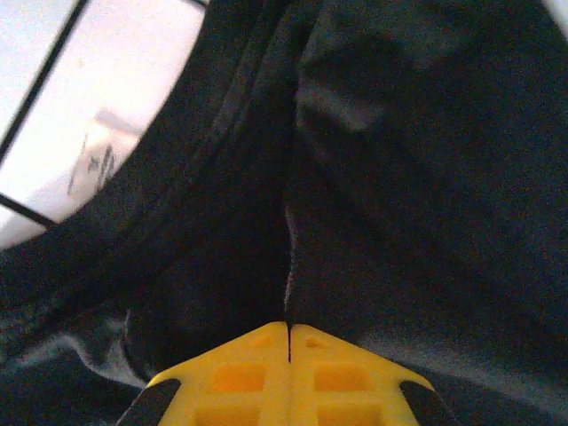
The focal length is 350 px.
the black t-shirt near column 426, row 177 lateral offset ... Right 5.3 cm
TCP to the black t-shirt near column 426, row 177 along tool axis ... 5.7 cm
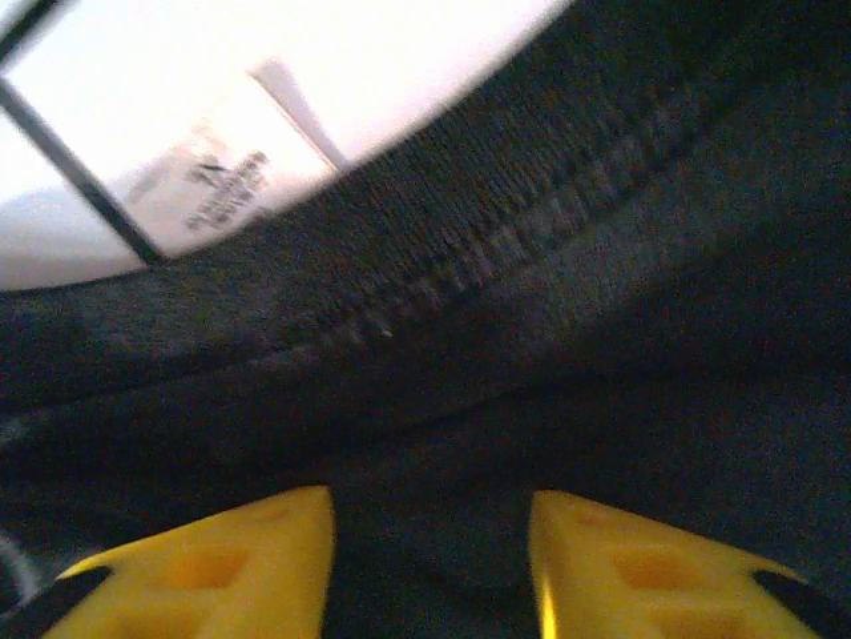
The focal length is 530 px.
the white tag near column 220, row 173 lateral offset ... Left 3.4 cm
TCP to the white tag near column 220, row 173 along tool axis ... 1.7 cm
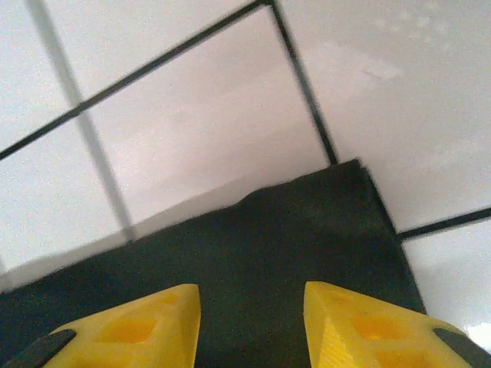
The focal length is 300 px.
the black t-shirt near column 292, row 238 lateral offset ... Right 1.7 cm
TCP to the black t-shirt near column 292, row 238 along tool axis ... 3.3 cm
